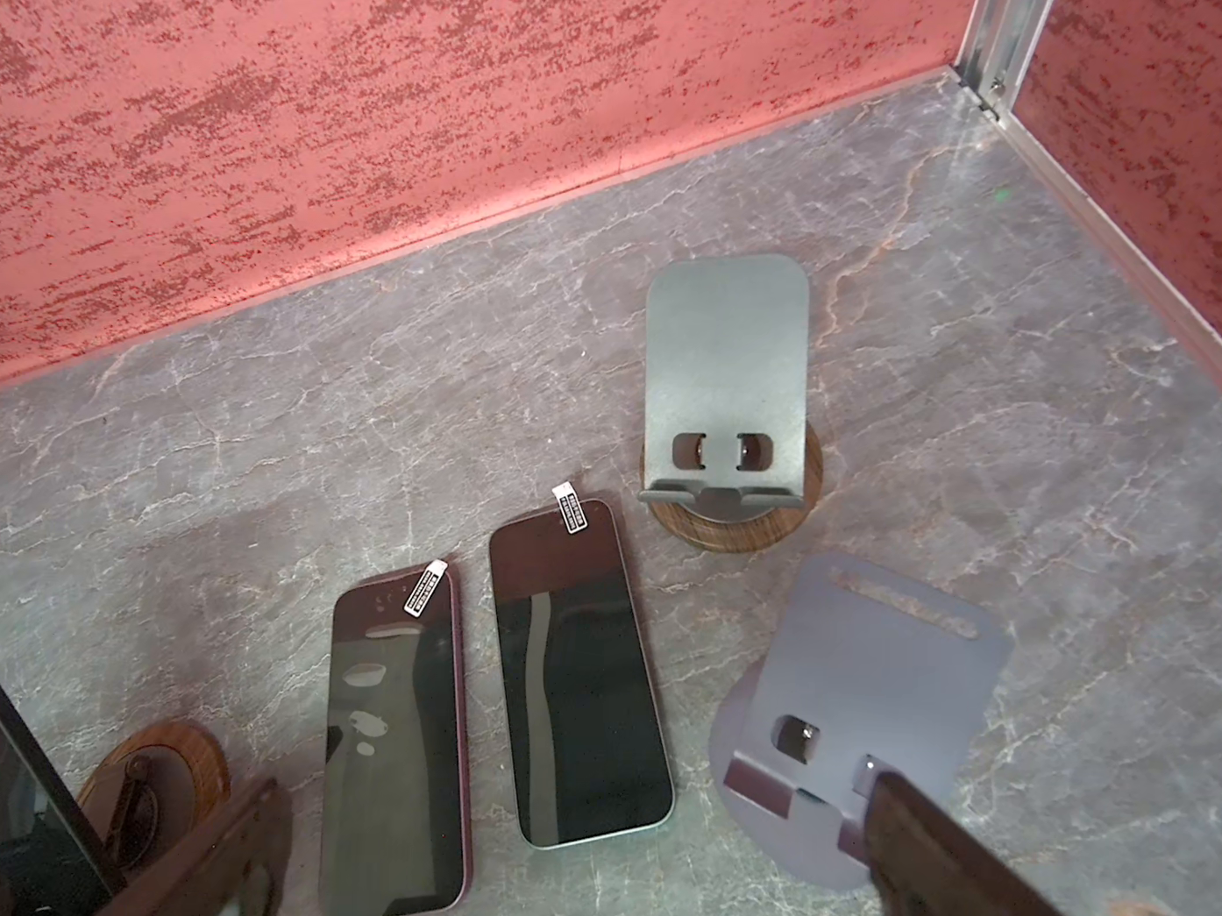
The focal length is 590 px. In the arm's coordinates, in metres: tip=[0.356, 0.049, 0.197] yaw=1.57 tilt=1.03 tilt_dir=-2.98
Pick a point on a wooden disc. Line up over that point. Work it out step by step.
Wooden disc: at (738, 536)
Spot straight below the gripper: (679, 839)
Gap right in the image: about 0.044 m
Gap up in the image: about 0.121 m
Image right, in the arm's axes = (cos(yaw), sin(yaw)) = (cos(1.57), sin(1.57)) = (0.001, 1.000)
Image up, in the arm's axes = (-sin(yaw), cos(yaw)) = (-1.000, 0.001)
Move = gap right * image right + gap up * image up = 0.044 * (0.001, 1.000) + 0.121 * (-1.000, 0.001) = (-0.121, 0.044) m
Target = tip + move = (0.356, 0.049) + (-0.121, 0.044) = (0.235, 0.093) m
Length of the move = sqrt((-0.121)^2 + 0.044^2) = 0.129 m
Lined up to begin with (within 0.02 m)? 0.129 >= 0.02, so no
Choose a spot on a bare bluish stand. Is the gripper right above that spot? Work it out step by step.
Bare bluish stand: at (874, 678)
Spot straight below the gripper: (679, 839)
Gap right in the image: about 0.072 m
Gap up in the image: about 0.037 m
Image right, in the arm's axes = (cos(yaw), sin(yaw)) = (cos(1.57), sin(1.57)) = (0.001, 1.000)
Image up, in the arm's axes = (-sin(yaw), cos(yaw)) = (-1.000, 0.001)
Move = gap right * image right + gap up * image up = 0.072 * (0.001, 1.000) + 0.037 * (-1.000, 0.001) = (-0.037, 0.072) m
Target = tip + move = (0.356, 0.049) + (-0.037, 0.072) = (0.319, 0.121) m
Length of the move = sqrt((-0.037)^2 + 0.072^2) = 0.081 m
Lined up (within 0.02 m)? 0.081 >= 0.02, so no
